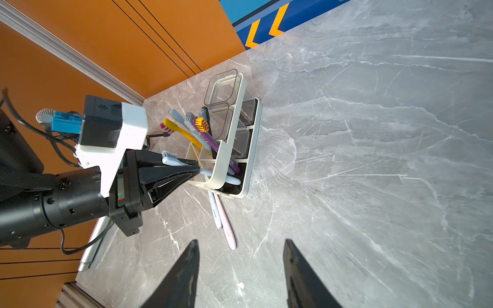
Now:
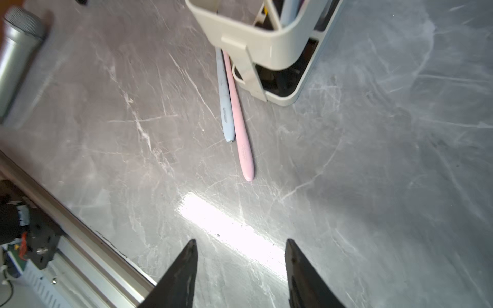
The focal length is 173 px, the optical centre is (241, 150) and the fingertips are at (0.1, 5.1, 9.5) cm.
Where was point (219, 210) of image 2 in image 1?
[222, 277]
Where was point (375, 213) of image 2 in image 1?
[302, 244]
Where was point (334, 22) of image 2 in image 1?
[252, 151]
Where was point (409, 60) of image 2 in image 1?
[289, 156]
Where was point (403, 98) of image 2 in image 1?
[293, 174]
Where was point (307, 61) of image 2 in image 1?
[244, 173]
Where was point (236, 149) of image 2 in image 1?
[224, 232]
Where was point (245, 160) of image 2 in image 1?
[229, 237]
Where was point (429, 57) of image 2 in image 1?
[296, 152]
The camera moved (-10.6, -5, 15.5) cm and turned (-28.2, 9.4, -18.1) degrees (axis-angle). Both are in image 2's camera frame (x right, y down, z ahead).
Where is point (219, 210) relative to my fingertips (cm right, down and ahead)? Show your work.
Same point in image 1: (222, 277)
Lens distortion: small, but non-square pixels can throw off triangulation
Depth by eye ≈ 21.3 cm
Right of the camera ≈ -2.6 cm
Down from the camera ≈ 6.9 cm
Offset = (right, down, depth) - fingertips = (-2.6, 6.9, 21.3) - (0.1, 5.1, 9.5) = (-2.7, 1.8, 11.8) cm
Between the fingers? no
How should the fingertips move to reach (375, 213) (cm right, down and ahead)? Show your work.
Same point in image 1: (302, 244)
Lens distortion: small
With the camera's turn undone = (302, 244) rotated by (28.2, -9.4, 18.1) degrees = (251, 158)
Shift in x = 251 - 375 = -124 px
Pixels from centre = 251 - 241 = 10 px
Depth = (focal length · move right - pixels from centre · move ahead) / shift = (173 · (-10.6) - 10 · 15.5) / (-124) = (-1833.8 - 155) / (-124) = -1988.8 / (-124) = 16.0 cm
Right of the camera ≈ 12.4 cm
Down from the camera ≈ 5.5 cm
Offset = (right, down, depth) - fingertips = (12.4, 5.5, 16.0) - (0.1, 5.1, 9.5) = (12.3, 0.4, 6.5) cm
Between the fingers? no
